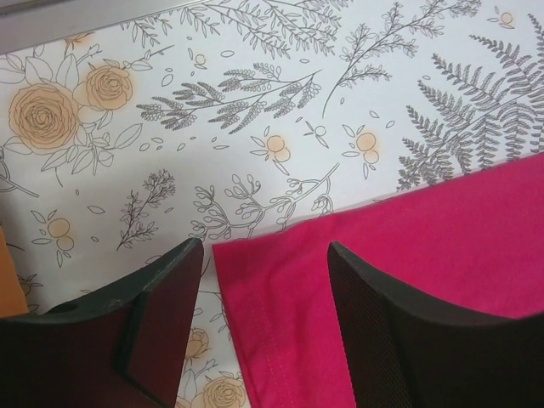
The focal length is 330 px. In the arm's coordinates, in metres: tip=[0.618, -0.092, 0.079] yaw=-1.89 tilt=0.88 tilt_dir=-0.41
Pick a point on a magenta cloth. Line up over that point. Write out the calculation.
Magenta cloth: pixel (461, 238)
Where the gripper would land: (253, 235)
Gap right in the picture ≈ 0.137 m
Gap up in the picture ≈ -0.002 m
Picture right, in the arm's axes = (cos(yaw), sin(yaw)) = (cos(-1.89), sin(-1.89)) = (-0.314, -0.949)
Picture up, in the arm's axes = (-sin(yaw), cos(yaw)) = (0.949, -0.314)
Move = gap right * picture right + gap up * picture up = 0.137 * (-0.314, -0.949) + (-0.002) * (0.949, -0.314) = (-0.045, -0.129) m
New position = tip + move = (0.618, -0.092) + (-0.045, -0.129) = (0.573, -0.221) m
Length of the move = sqrt((-0.045)^2 + (-0.129)^2) = 0.137 m
Already lined up (within 0.02 m)? 0.137 >= 0.02, so no
